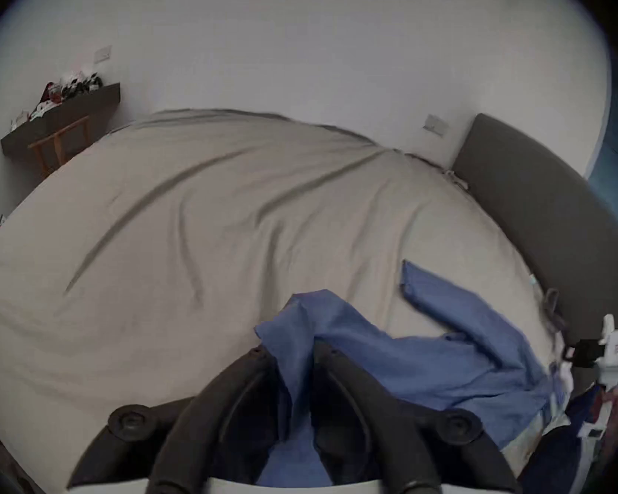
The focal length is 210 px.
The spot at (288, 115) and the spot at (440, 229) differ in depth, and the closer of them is the spot at (440, 229).
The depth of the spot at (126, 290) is 20.4 centimeters.
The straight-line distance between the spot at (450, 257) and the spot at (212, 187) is 56.4 centimeters.
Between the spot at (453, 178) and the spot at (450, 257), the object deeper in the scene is the spot at (453, 178).
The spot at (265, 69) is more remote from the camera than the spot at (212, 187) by 43.0 centimeters.
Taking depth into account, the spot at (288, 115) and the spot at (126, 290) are 115.0 centimeters apart.
